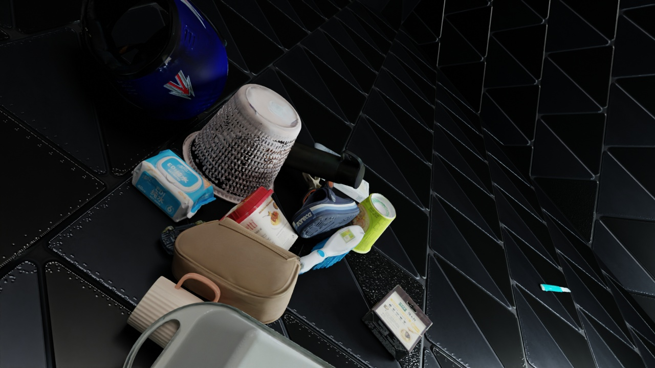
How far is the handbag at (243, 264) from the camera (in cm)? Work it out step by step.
Edge pixels: (178, 235), (291, 296)
Real size ≈ 20.9 cm
Apparent size = √((291 - 178)² + (296 - 235)²) = 128 px
Focal length ≈ 470 px
Depth = focal length · real size / apparent size = 470 · 20.9 / 128 = 76.7 cm
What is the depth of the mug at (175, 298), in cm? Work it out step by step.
Edge pixels: (139, 331), (204, 276)
Real size ≈ 12.2 cm
Apparent size = √((204 - 139)² + (331 - 276)²) = 85 px
Depth = focal length · real size / apparent size = 470 · 12.2 / 85 = 67.5 cm
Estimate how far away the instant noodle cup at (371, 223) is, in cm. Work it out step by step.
Edge pixels: (390, 201), (352, 250)
Real size ≈ 15.0 cm
Apparent size = √((390 - 352)² + (250 - 201)²) = 62 px
Depth = focal length · real size / apparent size = 470 · 15.0 / 62 = 113.7 cm
